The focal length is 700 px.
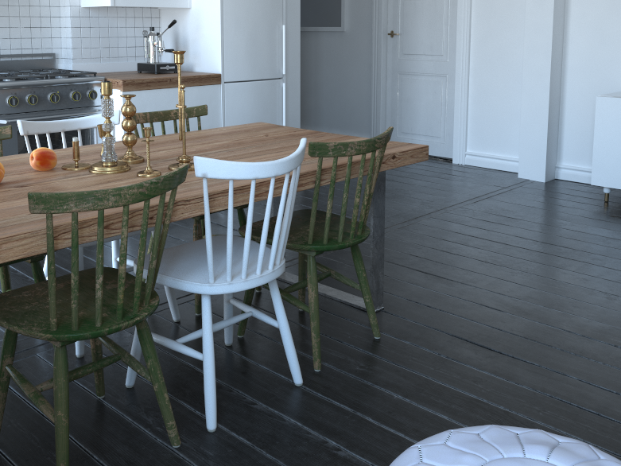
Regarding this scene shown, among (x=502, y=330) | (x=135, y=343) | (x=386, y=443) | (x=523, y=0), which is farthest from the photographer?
(x=523, y=0)

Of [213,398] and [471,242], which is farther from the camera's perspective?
[471,242]

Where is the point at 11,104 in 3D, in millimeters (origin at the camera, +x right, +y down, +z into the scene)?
(-1689, -718, 3855)

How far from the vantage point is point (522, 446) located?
4.89 feet

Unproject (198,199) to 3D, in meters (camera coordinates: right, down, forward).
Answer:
(-0.33, -0.10, 2.04)

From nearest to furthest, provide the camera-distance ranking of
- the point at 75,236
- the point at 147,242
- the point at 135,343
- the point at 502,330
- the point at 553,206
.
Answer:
the point at 75,236 → the point at 135,343 → the point at 502,330 → the point at 147,242 → the point at 553,206

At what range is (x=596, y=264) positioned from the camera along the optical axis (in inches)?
144

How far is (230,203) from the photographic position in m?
2.03

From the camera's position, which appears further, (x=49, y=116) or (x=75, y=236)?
(x=49, y=116)

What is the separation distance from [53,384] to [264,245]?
2.28 feet

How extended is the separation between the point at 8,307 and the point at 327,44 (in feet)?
18.0

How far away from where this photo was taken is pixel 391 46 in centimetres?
645

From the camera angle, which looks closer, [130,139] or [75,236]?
[75,236]

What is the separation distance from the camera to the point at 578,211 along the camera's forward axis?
465 centimetres

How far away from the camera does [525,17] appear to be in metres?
5.46

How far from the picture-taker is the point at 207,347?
86.1 inches

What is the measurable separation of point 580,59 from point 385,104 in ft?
6.32

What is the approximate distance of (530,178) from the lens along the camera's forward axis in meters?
5.54

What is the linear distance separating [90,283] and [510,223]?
9.64 ft

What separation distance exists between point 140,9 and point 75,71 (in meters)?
0.87

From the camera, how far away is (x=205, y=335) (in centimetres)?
219

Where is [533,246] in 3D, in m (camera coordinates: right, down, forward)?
(1.22, 0.07, 3.94)

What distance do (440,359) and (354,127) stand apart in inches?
177
